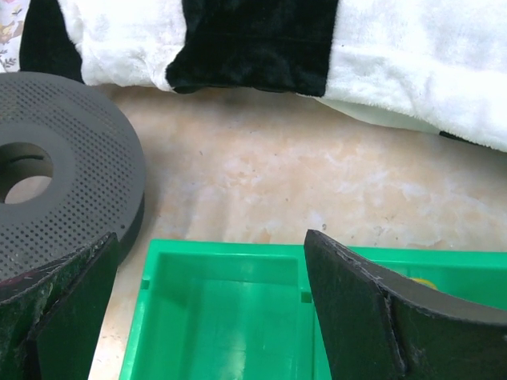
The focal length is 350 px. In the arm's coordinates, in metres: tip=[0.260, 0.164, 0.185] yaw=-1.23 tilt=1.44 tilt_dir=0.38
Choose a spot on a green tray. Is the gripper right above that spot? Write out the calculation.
Green tray: at (225, 316)
Where the gripper would land: (265, 319)
Offset right in the picture ≈ -0.033 m
Offset up in the picture ≈ 0.004 m
Picture right, in the arm's axes = (cos(yaw), sin(yaw)) = (cos(-1.23), sin(-1.23)) = (0.334, -0.942)
Picture up, in the arm's axes = (-sin(yaw), cos(yaw)) = (0.942, 0.334)
Move = offset right × picture right + offset up × picture up = -0.033 × (0.334, -0.942) + 0.004 × (0.942, 0.334) = (-0.007, 0.032) m
Target = tip + move = (0.260, 0.164) + (-0.007, 0.032) = (0.253, 0.196) m
Distance to move = √((-0.007)² + 0.032²) = 0.033 m
Lined up (within 0.02 m)? 0.033 ≥ 0.02, so no
